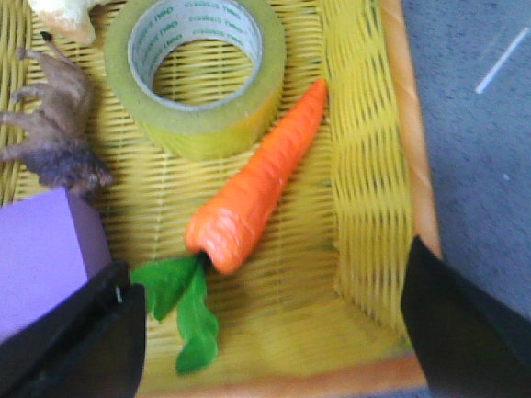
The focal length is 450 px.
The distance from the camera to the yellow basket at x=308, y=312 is 26.3 centimetres.
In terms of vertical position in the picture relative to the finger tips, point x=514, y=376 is further down.
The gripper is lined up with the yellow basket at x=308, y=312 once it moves 2.3 centimetres right and 10.1 centimetres down.
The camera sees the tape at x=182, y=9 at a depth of 29.7 centimetres.
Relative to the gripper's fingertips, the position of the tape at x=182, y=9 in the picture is higher.
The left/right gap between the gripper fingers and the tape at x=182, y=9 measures 5.7 centimetres left.
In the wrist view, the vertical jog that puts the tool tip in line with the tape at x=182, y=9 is 6.3 centimetres up.
